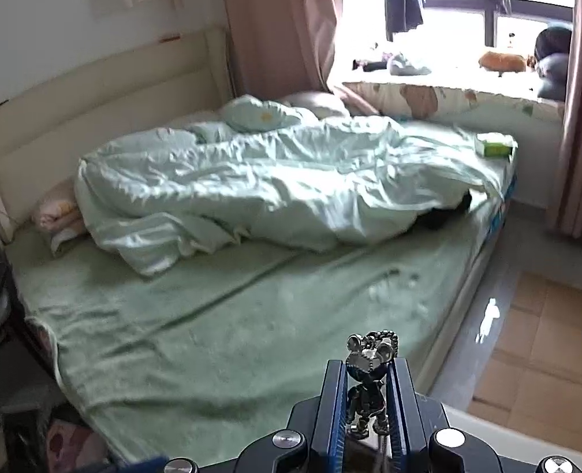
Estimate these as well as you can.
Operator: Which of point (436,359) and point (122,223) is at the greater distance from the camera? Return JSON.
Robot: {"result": "point (122,223)"}
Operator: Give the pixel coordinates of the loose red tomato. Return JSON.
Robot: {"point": null}
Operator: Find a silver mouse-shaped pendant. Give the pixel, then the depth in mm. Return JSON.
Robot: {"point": [370, 362], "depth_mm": 114}
